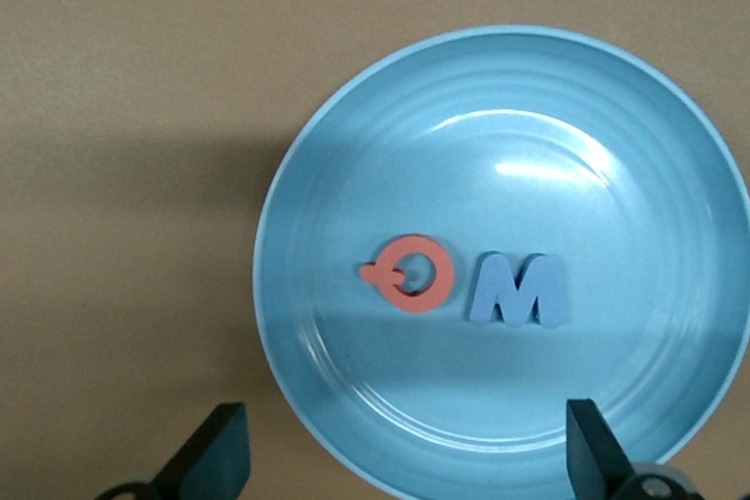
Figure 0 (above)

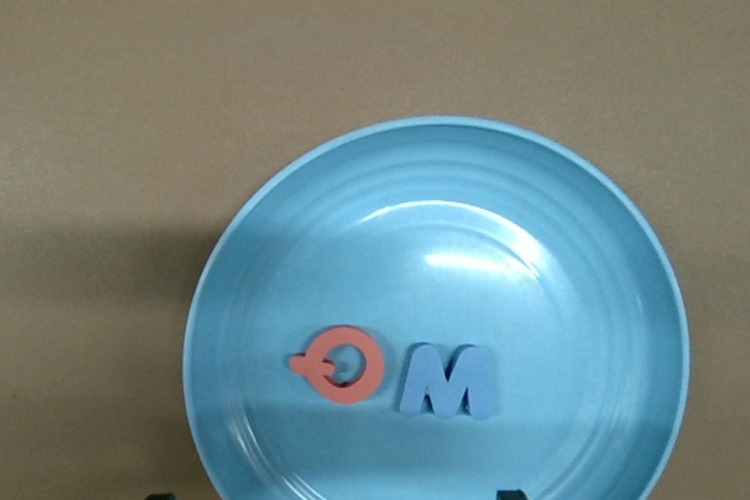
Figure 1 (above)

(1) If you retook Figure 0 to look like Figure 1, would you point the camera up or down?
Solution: up
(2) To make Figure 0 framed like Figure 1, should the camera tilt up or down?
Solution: up
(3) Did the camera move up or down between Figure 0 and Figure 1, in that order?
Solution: up
